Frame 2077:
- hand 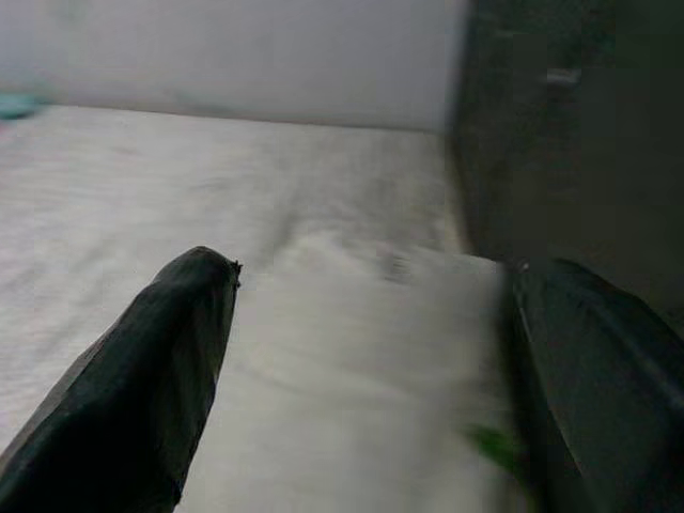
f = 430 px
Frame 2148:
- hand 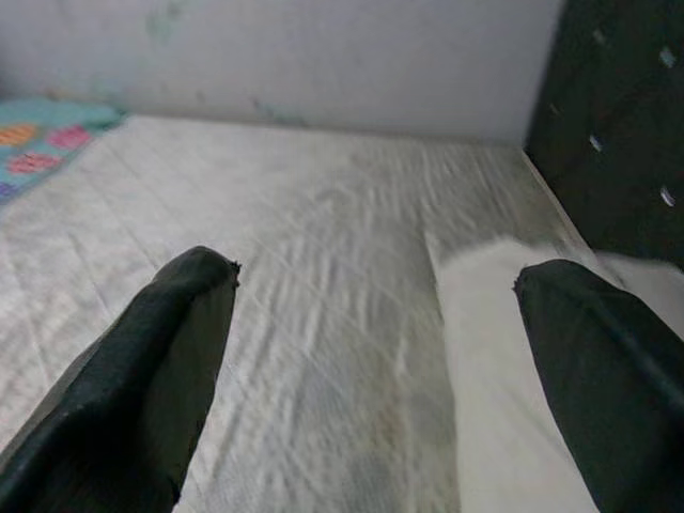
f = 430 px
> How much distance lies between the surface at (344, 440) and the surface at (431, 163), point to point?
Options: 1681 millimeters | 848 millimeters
848 millimeters
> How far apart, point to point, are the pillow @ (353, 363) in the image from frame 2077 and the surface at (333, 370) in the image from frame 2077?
19 millimeters.
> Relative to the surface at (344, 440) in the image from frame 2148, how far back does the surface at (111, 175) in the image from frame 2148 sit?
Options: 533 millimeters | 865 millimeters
533 millimeters
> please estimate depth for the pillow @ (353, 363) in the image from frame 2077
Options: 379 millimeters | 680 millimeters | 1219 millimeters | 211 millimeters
379 millimeters
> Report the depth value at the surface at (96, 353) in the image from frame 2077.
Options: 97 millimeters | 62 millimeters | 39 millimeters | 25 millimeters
62 millimeters
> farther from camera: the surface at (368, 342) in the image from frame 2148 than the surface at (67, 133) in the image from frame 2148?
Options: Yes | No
No
